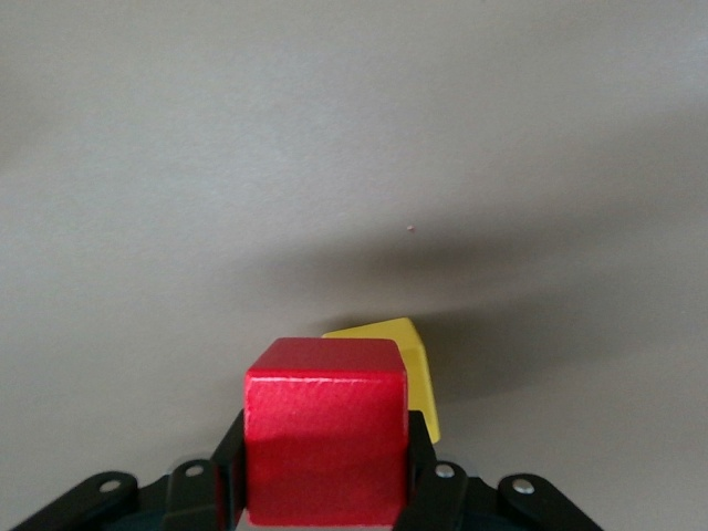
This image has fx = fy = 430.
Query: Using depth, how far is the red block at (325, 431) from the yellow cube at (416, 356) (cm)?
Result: About 8.3cm.
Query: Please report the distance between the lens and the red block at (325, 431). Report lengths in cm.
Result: About 13.1cm.
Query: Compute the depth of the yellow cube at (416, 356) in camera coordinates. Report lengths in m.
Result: About 0.204m.
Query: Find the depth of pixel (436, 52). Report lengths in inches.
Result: About 8.7in.
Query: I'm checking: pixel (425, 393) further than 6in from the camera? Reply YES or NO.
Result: YES.
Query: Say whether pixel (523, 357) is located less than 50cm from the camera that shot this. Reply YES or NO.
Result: YES.
